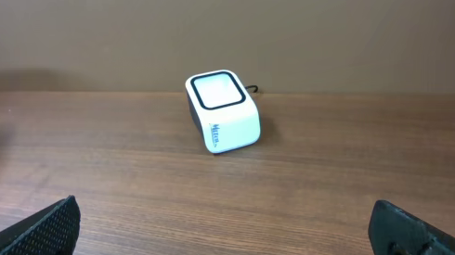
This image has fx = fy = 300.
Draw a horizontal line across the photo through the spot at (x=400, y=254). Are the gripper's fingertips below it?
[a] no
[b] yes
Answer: [a] no
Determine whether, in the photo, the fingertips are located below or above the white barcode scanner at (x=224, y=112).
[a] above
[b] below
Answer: [b] below
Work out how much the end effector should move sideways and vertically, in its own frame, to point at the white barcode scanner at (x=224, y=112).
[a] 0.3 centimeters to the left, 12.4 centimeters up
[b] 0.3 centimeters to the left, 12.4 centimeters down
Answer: [b] 0.3 centimeters to the left, 12.4 centimeters down
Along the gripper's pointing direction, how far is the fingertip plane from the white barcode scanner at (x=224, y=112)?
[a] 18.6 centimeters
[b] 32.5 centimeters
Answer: [b] 32.5 centimeters
